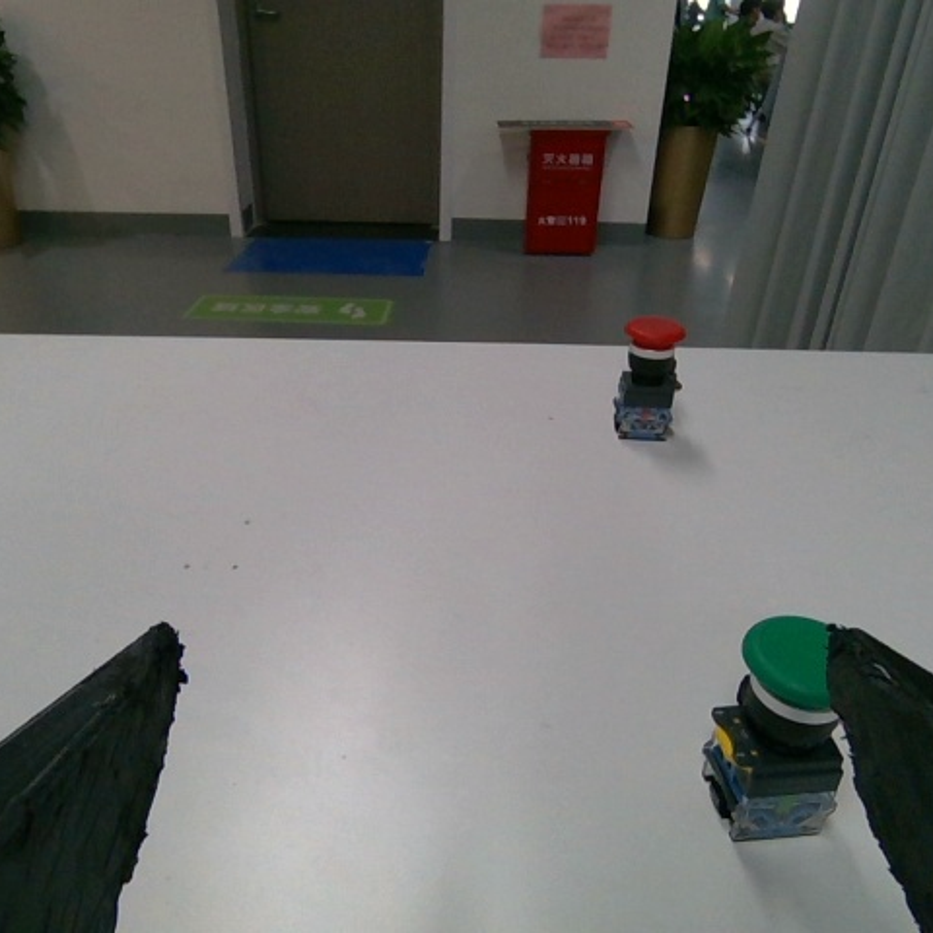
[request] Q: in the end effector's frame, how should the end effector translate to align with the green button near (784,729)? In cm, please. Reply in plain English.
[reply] Centering the claw on the green button near (784,729) means moving it 10.2 centimetres to the right and 11.7 centimetres down.
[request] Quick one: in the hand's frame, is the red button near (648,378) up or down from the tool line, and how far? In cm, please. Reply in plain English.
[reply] The up/down offset of the red button near (648,378) from the tool axis, in gripper coordinates, is 12.4 centimetres down.
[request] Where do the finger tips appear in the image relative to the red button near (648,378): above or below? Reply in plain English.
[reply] In the image, the finger tips are below the red button near (648,378).
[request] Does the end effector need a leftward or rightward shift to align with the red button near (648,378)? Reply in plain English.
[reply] In the photo, the red button near (648,378) is found to the right of the gripper.
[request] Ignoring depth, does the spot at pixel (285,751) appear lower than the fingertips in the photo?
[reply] Yes.
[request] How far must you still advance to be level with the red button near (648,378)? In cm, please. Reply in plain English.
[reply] The forward offset of the red button near (648,378) from the gripper's fingertips along the tool axis is 38.6 centimetres.
